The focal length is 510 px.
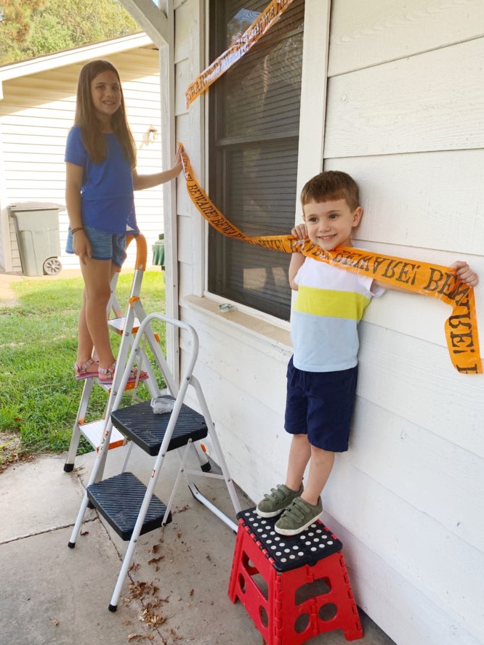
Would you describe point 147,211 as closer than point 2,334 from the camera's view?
No

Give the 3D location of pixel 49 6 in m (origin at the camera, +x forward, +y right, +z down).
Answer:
(30.28, -11.35, -18.58)

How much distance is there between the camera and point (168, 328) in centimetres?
329

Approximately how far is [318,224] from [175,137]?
5.34 ft

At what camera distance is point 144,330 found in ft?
7.59

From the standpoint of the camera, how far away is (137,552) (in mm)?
2244

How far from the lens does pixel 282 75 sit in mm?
2164

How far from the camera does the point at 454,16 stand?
130 centimetres

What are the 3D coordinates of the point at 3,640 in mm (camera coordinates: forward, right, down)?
(1819, -858, 1143)

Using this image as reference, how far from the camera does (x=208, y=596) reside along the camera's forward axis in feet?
6.60

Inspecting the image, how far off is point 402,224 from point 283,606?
130cm

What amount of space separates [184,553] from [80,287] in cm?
589

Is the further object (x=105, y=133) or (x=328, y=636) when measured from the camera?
(x=105, y=133)

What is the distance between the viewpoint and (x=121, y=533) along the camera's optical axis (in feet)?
6.39

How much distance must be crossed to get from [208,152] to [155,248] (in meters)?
5.25

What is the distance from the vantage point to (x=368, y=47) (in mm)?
1567

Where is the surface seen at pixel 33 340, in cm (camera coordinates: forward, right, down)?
(513, -210, 18)

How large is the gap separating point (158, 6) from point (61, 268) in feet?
21.3

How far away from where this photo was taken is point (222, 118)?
8.73ft

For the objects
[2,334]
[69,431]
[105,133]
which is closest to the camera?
[105,133]

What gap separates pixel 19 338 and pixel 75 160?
3.25 m

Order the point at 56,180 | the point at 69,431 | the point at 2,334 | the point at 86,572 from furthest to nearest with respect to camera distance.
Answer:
the point at 56,180 → the point at 2,334 → the point at 69,431 → the point at 86,572

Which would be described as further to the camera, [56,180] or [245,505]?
[56,180]
